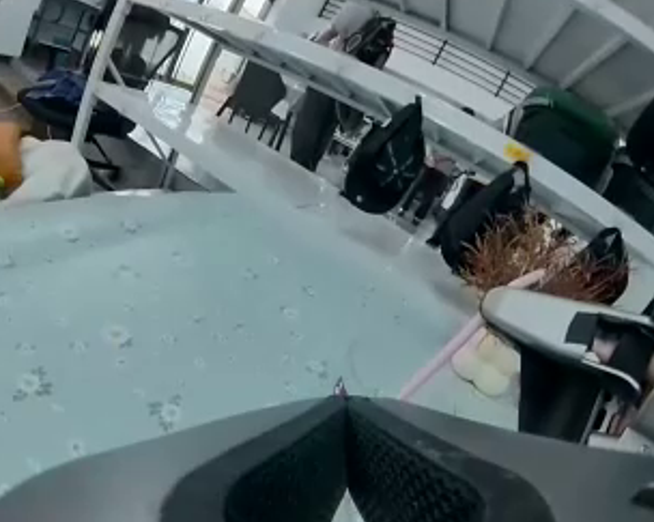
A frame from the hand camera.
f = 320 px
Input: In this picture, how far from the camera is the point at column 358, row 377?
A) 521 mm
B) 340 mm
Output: B
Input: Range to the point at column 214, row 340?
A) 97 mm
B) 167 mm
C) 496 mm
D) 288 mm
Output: D
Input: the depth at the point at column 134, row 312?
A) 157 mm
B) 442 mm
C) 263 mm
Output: C
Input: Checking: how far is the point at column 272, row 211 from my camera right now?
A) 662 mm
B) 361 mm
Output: A
